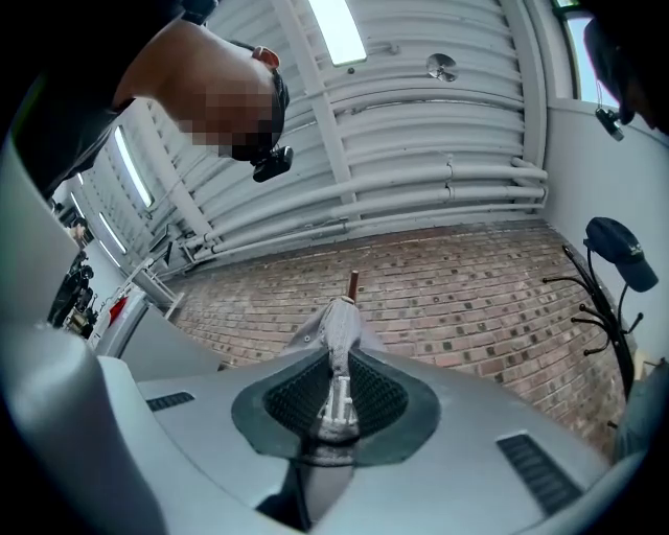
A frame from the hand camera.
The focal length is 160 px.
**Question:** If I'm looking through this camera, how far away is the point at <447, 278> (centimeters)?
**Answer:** ~77.8 cm

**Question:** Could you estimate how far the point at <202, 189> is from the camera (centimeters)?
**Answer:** ~145.3 cm

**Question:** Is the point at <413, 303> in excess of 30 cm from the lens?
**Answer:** Yes

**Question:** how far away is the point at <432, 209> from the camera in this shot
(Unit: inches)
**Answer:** ~43.7 in

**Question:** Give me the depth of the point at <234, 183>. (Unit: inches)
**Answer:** ~55.1 in

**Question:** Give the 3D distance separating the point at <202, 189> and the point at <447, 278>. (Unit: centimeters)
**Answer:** ~257.3 cm

